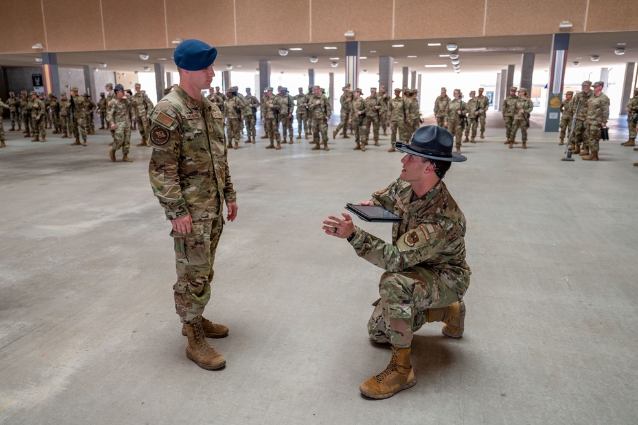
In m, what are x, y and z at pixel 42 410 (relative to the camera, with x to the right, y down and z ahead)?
(-1.32, 0.94, 2.20)

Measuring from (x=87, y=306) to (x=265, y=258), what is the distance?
1.52 m

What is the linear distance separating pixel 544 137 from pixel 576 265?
1341 centimetres

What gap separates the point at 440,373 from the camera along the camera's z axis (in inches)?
98.5

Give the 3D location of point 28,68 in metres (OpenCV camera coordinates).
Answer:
(-18.02, -8.93, 28.53)

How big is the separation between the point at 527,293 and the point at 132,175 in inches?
296

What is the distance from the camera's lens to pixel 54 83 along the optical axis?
20.2m

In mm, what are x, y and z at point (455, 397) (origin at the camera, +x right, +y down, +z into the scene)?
(680, 920, 2289)

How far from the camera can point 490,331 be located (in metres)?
2.95

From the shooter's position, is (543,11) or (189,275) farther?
(543,11)

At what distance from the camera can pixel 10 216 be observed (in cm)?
581

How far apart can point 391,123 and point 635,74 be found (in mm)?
27392

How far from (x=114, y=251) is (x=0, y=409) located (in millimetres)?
2371

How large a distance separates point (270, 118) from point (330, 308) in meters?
10.7

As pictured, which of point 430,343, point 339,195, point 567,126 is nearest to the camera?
point 430,343

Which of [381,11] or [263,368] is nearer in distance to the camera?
[263,368]

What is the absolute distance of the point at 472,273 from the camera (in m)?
3.88

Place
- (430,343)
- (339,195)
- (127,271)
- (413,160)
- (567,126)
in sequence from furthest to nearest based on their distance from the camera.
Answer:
(567,126) > (339,195) > (127,271) > (430,343) > (413,160)

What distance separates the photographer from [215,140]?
2563 mm

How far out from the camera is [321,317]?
3130mm

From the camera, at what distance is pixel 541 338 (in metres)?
2.85

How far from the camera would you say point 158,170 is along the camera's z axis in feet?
7.68
